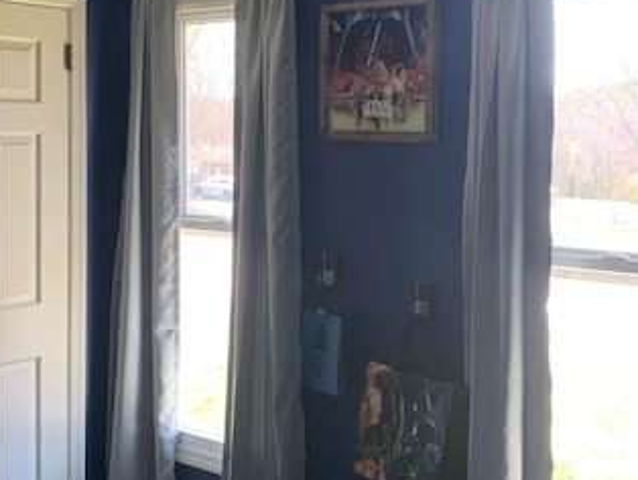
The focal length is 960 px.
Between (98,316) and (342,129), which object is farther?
(98,316)

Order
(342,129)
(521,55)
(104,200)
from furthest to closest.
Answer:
(104,200)
(342,129)
(521,55)

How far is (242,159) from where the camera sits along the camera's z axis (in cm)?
322

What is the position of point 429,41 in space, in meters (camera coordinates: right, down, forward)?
(0.33, -0.59, 2.81)

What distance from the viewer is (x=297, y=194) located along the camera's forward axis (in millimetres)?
3160

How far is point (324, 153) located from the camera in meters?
3.15

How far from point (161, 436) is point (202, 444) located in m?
0.15

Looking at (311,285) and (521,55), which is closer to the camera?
(521,55)

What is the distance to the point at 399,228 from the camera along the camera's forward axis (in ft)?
9.80

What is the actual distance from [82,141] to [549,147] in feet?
5.87

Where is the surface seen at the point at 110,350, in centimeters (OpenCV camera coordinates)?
(-79, 41, 370)

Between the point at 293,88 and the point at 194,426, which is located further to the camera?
the point at 194,426

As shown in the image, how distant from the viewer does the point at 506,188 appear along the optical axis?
259 cm

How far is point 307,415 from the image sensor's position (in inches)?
129

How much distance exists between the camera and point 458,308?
285 cm

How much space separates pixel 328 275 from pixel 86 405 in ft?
3.87

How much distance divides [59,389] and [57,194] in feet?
2.36

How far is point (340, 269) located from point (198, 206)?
744 mm

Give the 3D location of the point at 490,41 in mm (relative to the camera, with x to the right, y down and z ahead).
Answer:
(472, -545, 2606)

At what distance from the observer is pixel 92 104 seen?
11.8 ft

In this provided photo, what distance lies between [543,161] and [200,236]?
1493mm

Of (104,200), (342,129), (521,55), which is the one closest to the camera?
(521,55)

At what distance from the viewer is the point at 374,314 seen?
3067 millimetres
